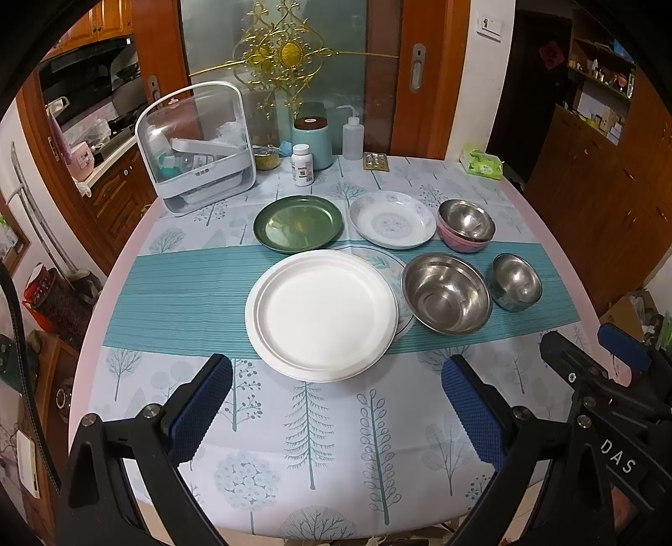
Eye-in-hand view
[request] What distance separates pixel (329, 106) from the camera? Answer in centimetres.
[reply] That's 63.0 cm.
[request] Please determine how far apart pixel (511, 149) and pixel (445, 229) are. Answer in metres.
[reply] Best guess: 3.015 m.
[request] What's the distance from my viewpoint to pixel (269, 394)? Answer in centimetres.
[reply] It's 31.9 cm away.
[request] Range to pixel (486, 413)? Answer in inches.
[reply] The depth is 2.8 in.
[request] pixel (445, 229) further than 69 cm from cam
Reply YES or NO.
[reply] NO.
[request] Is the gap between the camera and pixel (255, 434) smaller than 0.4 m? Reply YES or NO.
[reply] YES.
